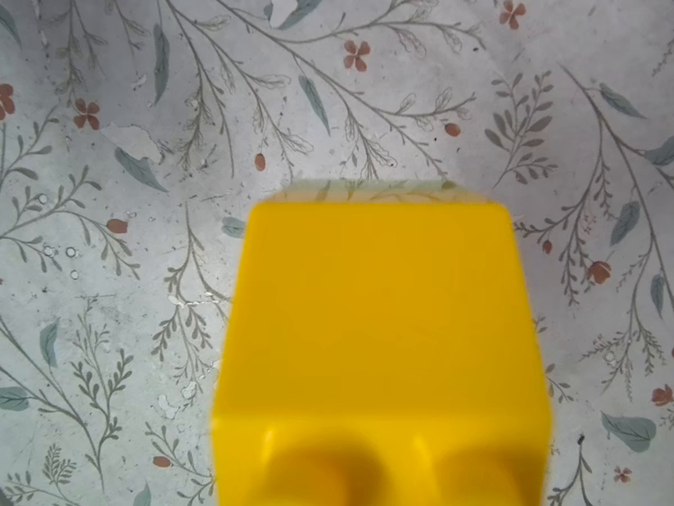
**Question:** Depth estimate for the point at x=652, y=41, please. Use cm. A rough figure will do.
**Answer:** Roughly 16 centimeters

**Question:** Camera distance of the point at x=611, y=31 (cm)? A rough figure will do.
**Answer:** Roughly 16 centimeters

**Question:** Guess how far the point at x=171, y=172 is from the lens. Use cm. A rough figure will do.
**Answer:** Roughly 21 centimeters

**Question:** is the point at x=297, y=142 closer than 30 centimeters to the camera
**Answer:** Yes

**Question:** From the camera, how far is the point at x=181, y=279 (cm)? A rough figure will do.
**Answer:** Roughly 22 centimeters

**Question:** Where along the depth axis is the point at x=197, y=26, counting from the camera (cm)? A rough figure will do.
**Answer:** Roughly 19 centimeters

